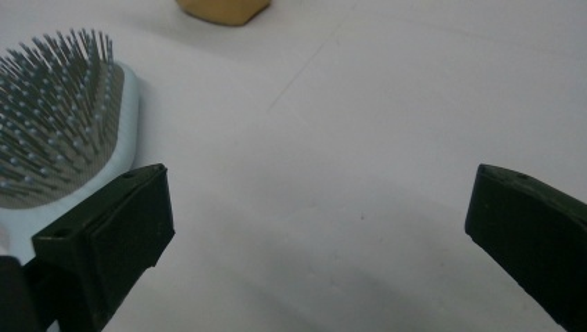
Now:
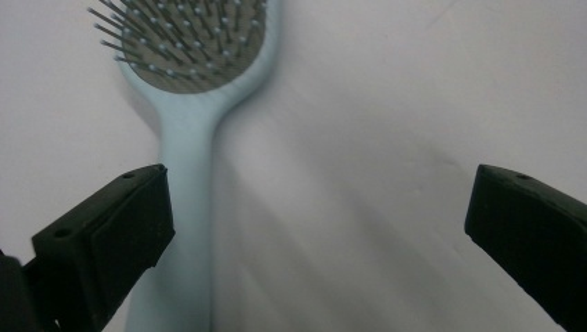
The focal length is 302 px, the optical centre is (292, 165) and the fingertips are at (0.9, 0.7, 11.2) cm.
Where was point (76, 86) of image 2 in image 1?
out of view
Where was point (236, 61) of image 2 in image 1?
[86, 168]
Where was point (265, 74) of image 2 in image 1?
[117, 171]
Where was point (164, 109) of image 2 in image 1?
[12, 226]
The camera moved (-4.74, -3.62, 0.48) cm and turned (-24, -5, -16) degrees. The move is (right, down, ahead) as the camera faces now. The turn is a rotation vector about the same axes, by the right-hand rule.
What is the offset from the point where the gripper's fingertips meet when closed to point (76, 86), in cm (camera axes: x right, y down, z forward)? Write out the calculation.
Same point in image 1: out of view, so can't triangulate
Depth by eye ≈ 14.3 cm
Right of the camera = (x - centre x) · depth / focal length = (76 - 292) · 14.3 / 302 = -10.2 cm
Down from the camera = (y - centre y) · depth / focal length = (86 - 165) · 14.3 / 302 = -3.7 cm
Offset = (right, down, depth) - fingertips = (-10.2, -3.7, 14.3) - (0.9, 0.7, 11.2) = (-11.1, -4.4, 3.1) cm
If I closed now, would that point be between the fingertips? no
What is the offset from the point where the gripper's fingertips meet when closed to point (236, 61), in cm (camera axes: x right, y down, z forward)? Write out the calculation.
Same point in image 1: (86, 168)
Lens distortion: small
With the camera's turn undone = (86, 168) rotated by (24, 5, 16) degrees = (125, -21)
Parallax in x = 125 - 236 = -111 px
Pixels from centre = 125 - 292 = -167 px
Depth = (focal length · move right - pixels from centre · move ahead) / parallax = (302 · (-4.74) - (-167) · 0.48) / (-111) = (-1431.48 - (-80.16)) / (-111) = -1351.32 / (-111) = 12.2 cm
Right of the camera = (x - centre x) · depth / focal length = (236 - 292) · 12.2 / 302 = -2.3 cm
Down from the camera = (y - centre y) · depth / focal length = (61 - 165) · 12.2 / 302 = -4.2 cm
Offset = (right, down, depth) - fingertips = (-2.3, -4.2, 12.2) - (0.9, 0.7, 11.2) = (-3.2, -4.9, 1.0) cm
If I closed now, would that point be between the fingertips? no
